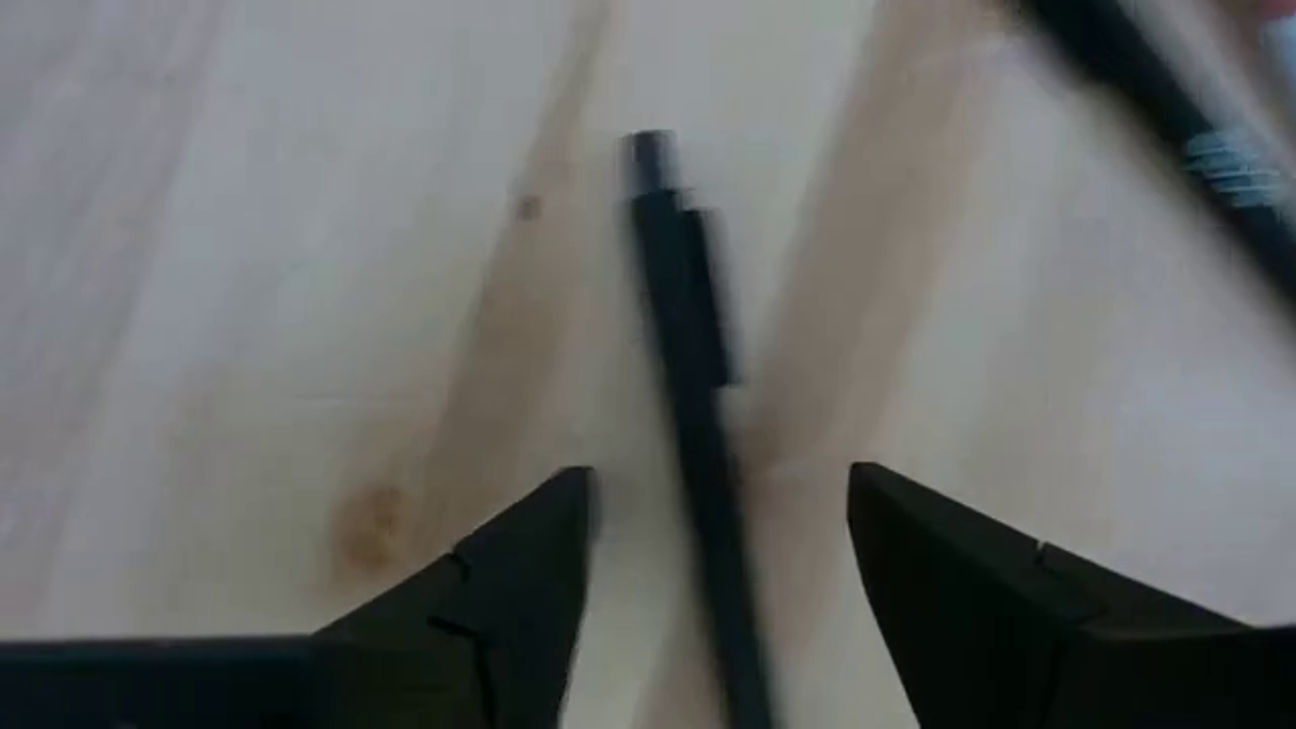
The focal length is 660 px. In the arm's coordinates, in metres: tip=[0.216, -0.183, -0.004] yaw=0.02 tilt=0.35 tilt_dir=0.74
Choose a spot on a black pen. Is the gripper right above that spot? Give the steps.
Black pen: pixel (689, 408)
Where the gripper would land: (710, 482)
Error right in the image ≈ -0.003 m
Error up in the image ≈ 0.013 m
Image right, in the arm's axes = (cos(yaw), sin(yaw)) = (cos(0.02), sin(0.02)) = (1.000, 0.020)
Image up, in the arm's axes = (-sin(yaw), cos(yaw)) = (-0.020, 1.000)
Move = error right × image right + error up × image up = -0.003 × (1.000, 0.020) + 0.013 × (-0.020, 1.000) = (-0.003, 0.013) m
New position = tip + move = (0.216, -0.183) + (-0.003, 0.013) = (0.213, -0.170) m
Distance to move = √((-0.003)² + 0.013²) = 0.013 m
Lined up (within 0.02 m)? 0.013 < 0.02, so yes
